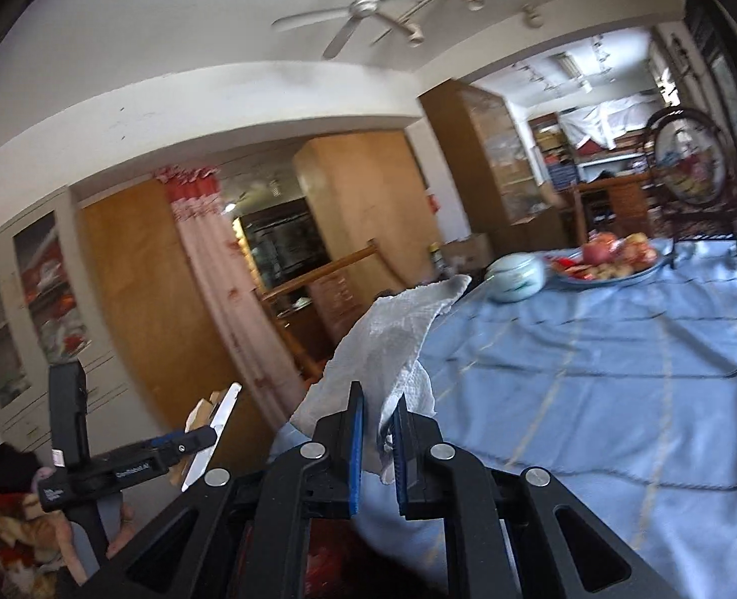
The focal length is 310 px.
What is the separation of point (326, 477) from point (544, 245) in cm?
292.0

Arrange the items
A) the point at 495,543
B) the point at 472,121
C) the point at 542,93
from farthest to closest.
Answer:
the point at 542,93 → the point at 472,121 → the point at 495,543

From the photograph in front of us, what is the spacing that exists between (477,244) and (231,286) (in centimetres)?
187.0

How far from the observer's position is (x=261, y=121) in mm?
1506

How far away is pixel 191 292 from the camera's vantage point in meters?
1.520

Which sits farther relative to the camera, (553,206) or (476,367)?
(553,206)

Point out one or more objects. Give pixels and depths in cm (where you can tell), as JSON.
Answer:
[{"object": "round framed ornament", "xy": [691, 162]}, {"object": "blue cloth", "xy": [626, 374], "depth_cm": 28.0}, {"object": "pale green lidded jar", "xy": [518, 272], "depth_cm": 61.6}, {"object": "crumpled white paper towel", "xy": [390, 332], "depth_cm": 12.2}]

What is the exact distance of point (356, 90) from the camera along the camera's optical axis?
196.4 centimetres

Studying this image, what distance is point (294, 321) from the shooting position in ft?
11.830

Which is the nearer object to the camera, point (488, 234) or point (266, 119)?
point (266, 119)

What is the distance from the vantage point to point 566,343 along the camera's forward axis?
0.405 m

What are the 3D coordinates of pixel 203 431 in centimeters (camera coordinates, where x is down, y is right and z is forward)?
(11.0, -14.1, 21.8)

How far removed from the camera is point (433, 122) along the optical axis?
7.939ft

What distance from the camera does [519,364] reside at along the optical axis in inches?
16.36

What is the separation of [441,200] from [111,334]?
2722 millimetres

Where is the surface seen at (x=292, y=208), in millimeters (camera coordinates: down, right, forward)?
(-1303, -1081, 4190)

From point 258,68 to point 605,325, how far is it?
2.155m

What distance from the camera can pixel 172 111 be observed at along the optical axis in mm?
1161
